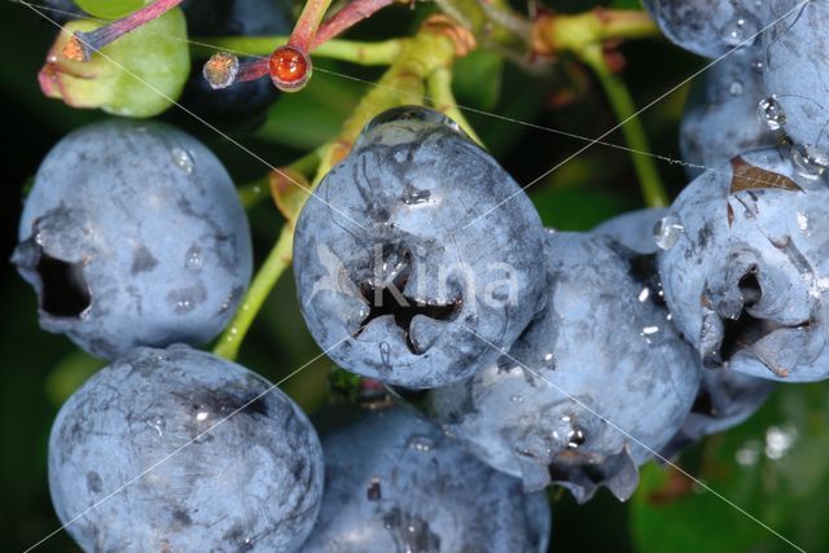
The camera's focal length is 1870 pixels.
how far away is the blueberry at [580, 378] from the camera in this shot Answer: 95 millimetres
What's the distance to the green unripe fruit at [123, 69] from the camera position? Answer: 99 millimetres
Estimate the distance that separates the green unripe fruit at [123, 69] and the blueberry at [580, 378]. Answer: 29 millimetres
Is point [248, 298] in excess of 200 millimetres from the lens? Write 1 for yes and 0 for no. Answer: 0
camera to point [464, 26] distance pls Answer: 105 millimetres
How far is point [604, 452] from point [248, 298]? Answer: 22 millimetres
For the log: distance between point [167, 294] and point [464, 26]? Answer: 23 millimetres
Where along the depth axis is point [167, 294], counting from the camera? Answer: 99 millimetres
